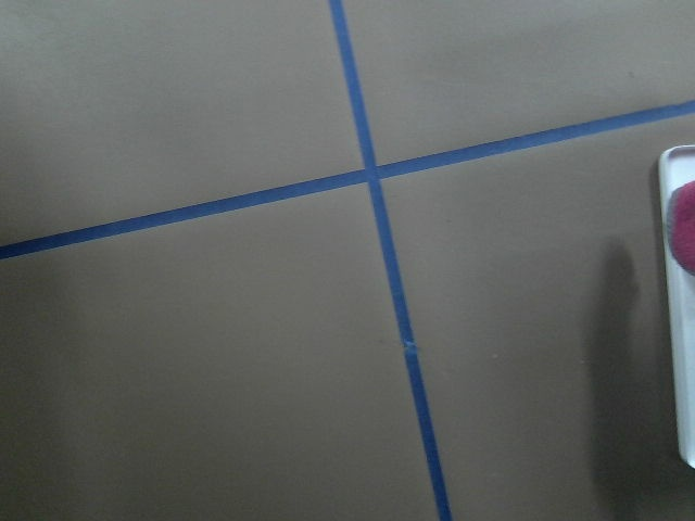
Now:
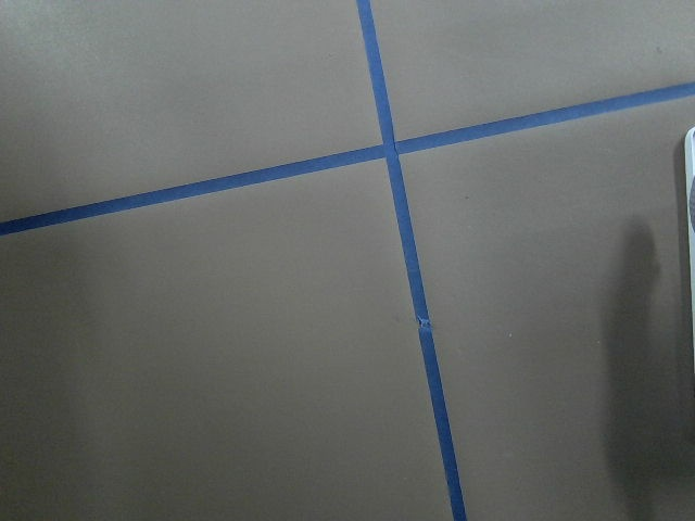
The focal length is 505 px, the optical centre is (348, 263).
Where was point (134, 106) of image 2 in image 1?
[114, 133]
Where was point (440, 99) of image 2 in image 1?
[420, 124]
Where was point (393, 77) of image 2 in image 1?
[374, 103]
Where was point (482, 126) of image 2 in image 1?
[462, 150]
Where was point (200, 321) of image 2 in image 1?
[184, 348]
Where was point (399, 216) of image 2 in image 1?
[381, 240]
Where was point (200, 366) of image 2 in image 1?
[185, 393]
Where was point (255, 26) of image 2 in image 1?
[236, 53]
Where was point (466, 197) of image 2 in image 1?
[447, 220]
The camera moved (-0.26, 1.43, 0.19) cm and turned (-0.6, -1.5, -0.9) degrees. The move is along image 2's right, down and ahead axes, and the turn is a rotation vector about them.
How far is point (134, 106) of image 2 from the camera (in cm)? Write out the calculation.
Same point in image 1: (114, 133)
Lens distortion: small
Corrected for the turn = (114, 133) rotated by (0.6, 1.5, 0.9) degrees = (131, 125)
Parallax in y = 125 - 106 = 19 px
Pixels from centre = 125 - 263 = -138 px
Depth = (focal length · move down - pixels from centre · move ahead) / parallax = (505 · 1.43 - (-138) · 0.19) / 19 = (722.15 - (-26.22)) / 19 = 748.37 / 19 = 39.4 cm
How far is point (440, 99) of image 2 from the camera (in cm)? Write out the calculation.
Same point in image 1: (420, 124)
Lens distortion: small
Corrected for the turn = (420, 124) rotated by (0.6, 1.5, 0.9) degrees = (436, 119)
Parallax in y = 119 - 99 = 20 px
Pixels from centre = 119 - 263 = -144 px
Depth = (focal length · move down - pixels from centre · move ahead) / parallax = (505 · 1.43 - (-144) · 0.19) / 20 = (722.15 - (-27.36)) / 20 = 749.51 / 20 = 37.5 cm
